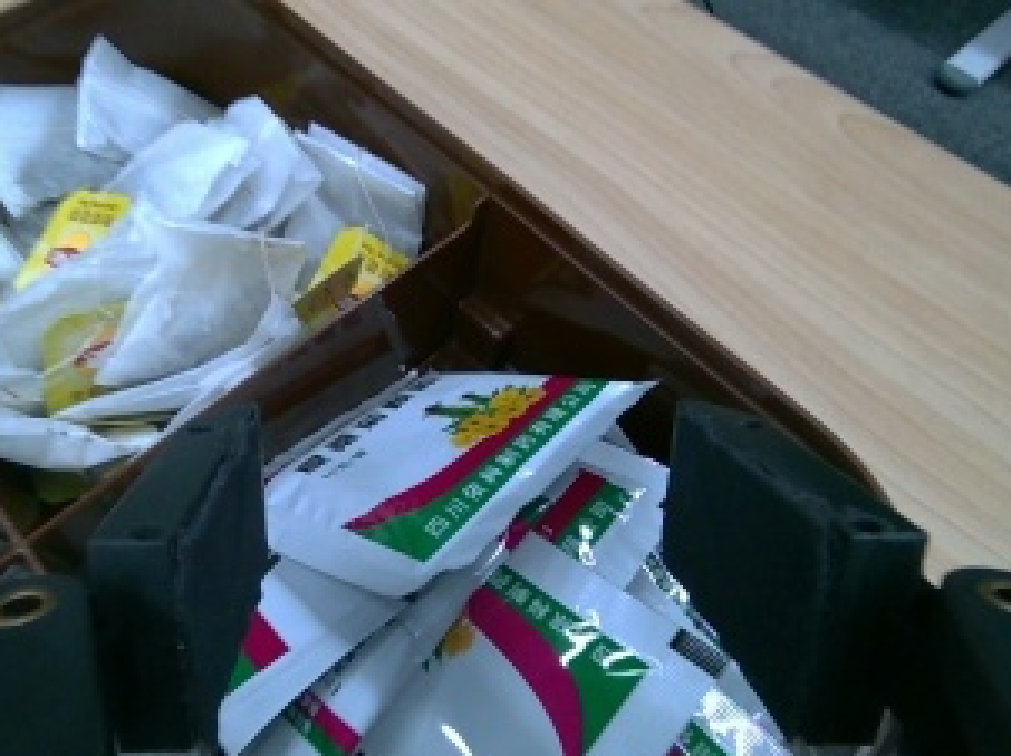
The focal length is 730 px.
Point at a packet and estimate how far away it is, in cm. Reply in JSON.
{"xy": [393, 503], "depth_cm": 15.0}
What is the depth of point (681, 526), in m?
0.097
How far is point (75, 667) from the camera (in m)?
0.056
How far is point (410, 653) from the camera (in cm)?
13.2
